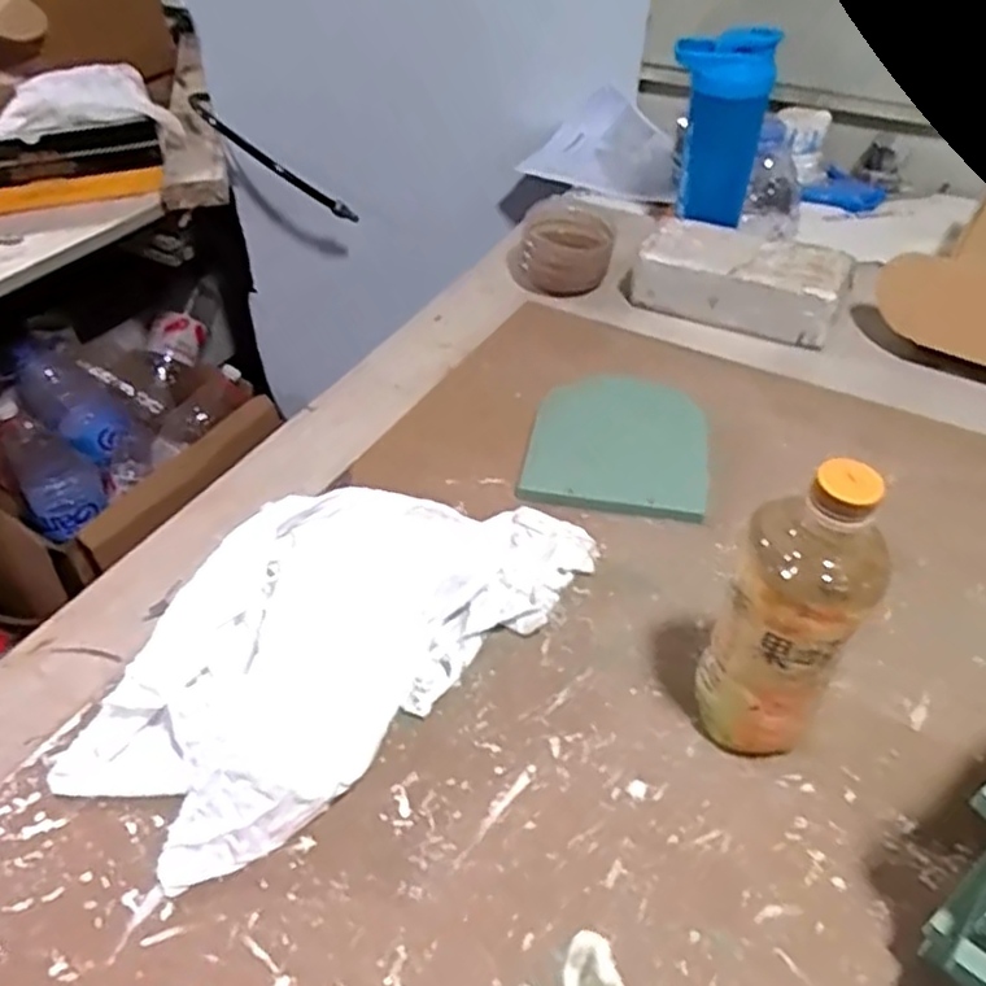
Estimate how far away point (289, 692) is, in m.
0.526
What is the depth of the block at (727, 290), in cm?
87.8
